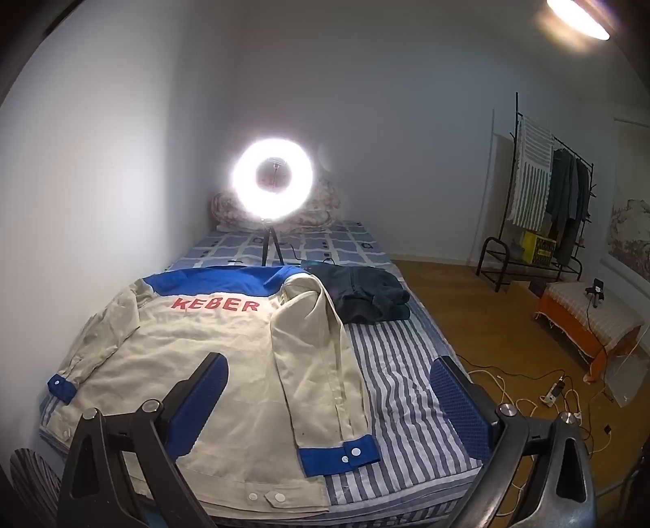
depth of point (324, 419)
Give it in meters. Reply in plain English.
Point (324, 419) is at a depth of 0.371 meters.
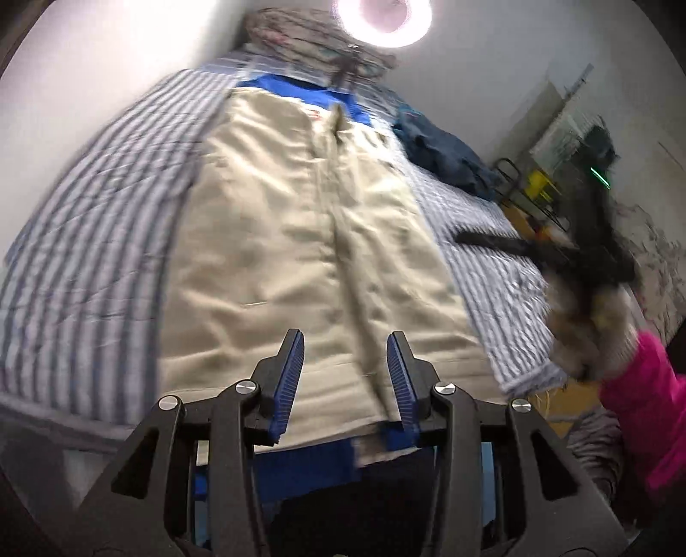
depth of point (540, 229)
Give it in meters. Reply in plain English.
Point (540, 229) is at a depth of 1.797 meters.
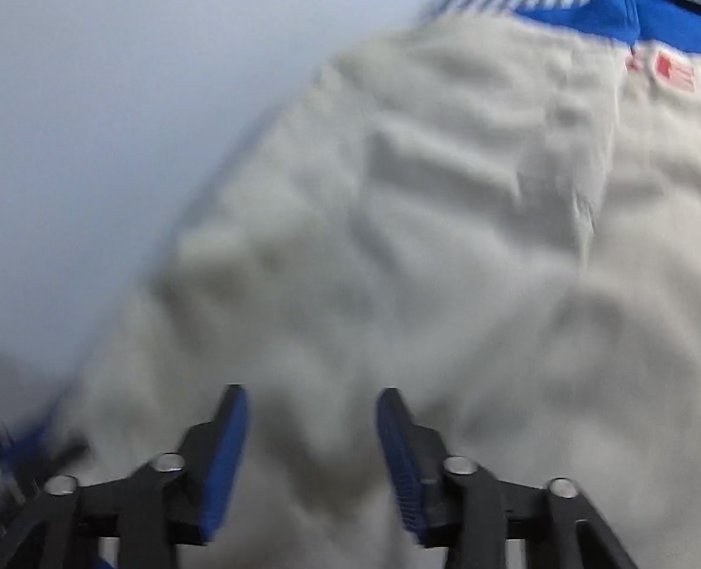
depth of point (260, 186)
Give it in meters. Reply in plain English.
Point (260, 186) is at a depth of 0.242 meters.
